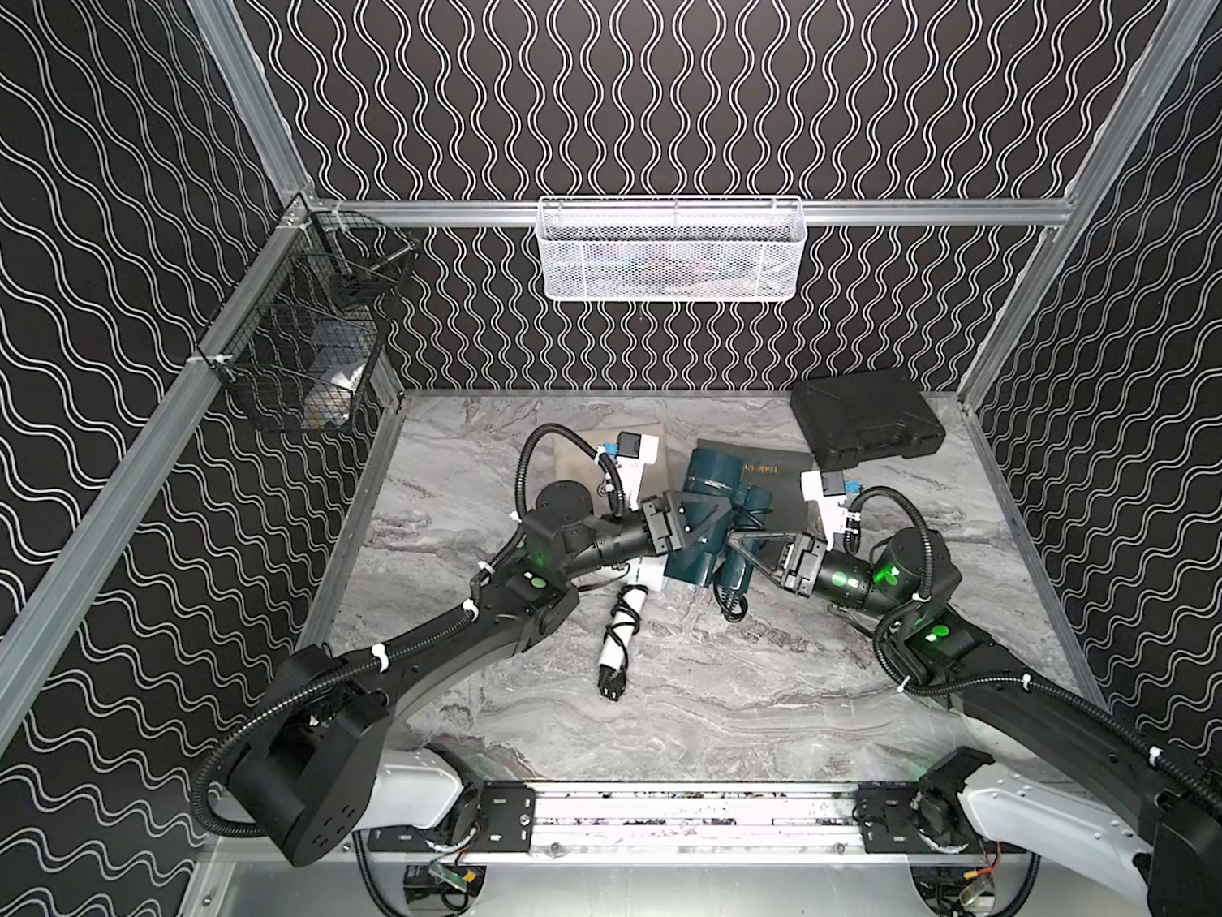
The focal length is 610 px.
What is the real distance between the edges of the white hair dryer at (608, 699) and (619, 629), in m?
0.095
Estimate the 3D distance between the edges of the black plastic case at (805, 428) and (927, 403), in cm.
24.1
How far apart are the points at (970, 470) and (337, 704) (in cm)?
107.1
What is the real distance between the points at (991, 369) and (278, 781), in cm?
126.9
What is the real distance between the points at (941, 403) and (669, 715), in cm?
82.4
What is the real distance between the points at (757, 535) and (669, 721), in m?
0.333
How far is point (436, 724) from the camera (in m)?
0.837
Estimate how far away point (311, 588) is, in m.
0.991
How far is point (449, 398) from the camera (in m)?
1.236
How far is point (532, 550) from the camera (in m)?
0.623
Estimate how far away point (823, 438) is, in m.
1.089
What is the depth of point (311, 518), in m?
0.981
